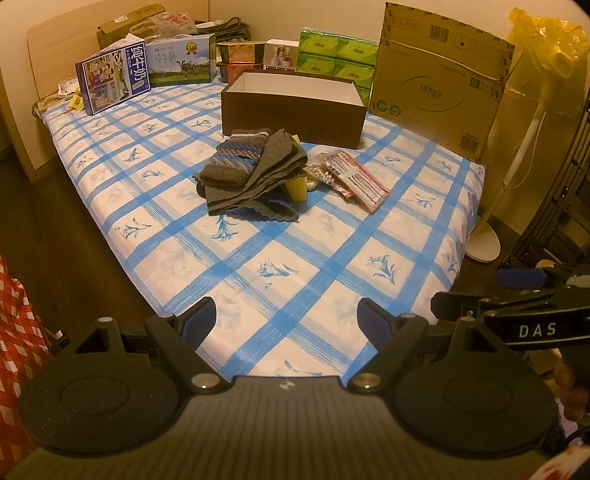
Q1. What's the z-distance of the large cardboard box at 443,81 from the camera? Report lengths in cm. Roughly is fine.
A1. Approximately 61 centimetres

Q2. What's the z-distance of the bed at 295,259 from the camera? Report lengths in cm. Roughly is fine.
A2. Approximately 41 centimetres

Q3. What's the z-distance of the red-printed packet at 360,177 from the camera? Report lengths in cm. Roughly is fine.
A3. Approximately 53 centimetres

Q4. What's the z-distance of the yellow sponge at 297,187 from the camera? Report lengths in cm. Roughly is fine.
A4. Approximately 47 centimetres

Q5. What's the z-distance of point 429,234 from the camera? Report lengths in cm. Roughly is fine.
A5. Approximately 46 centimetres

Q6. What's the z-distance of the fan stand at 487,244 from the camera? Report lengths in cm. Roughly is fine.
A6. Approximately 107 centimetres

